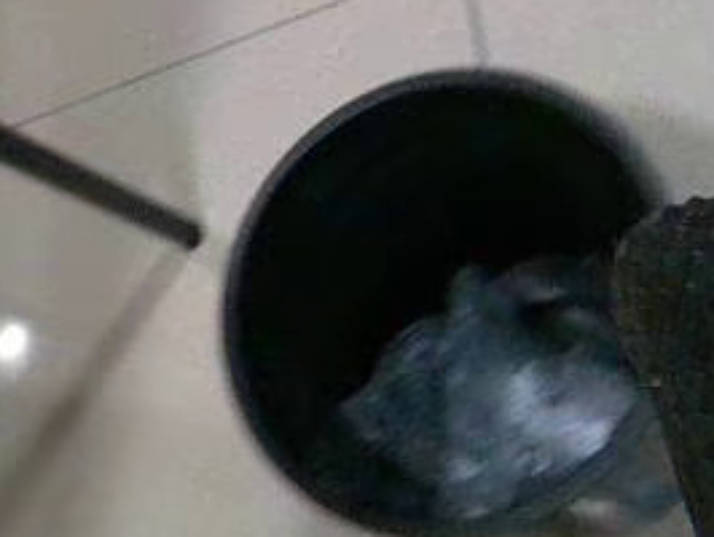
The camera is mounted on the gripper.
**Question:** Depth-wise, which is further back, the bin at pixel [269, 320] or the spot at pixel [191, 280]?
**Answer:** the spot at pixel [191, 280]

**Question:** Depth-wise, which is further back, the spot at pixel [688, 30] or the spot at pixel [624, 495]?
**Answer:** the spot at pixel [688, 30]

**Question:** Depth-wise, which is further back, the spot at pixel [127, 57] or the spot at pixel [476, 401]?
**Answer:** the spot at pixel [127, 57]

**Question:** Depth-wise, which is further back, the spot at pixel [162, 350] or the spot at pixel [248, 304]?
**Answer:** the spot at pixel [162, 350]

